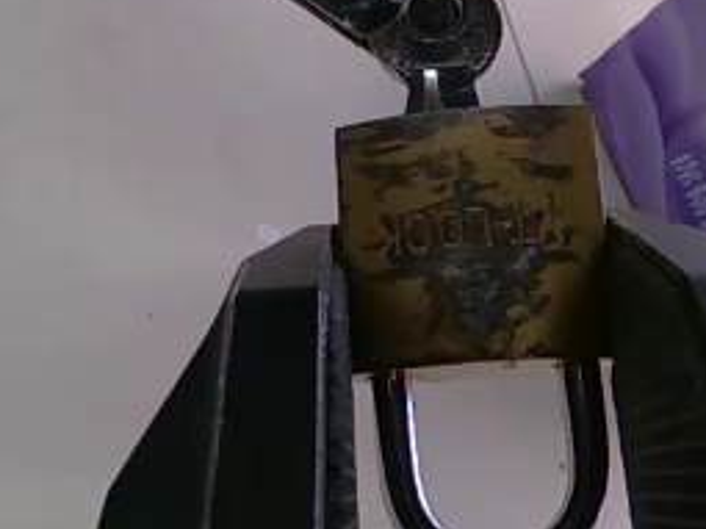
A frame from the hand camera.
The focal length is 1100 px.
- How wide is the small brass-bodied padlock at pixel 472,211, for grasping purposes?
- 2.3 cm.
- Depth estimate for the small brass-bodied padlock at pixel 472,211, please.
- 9.6 cm.
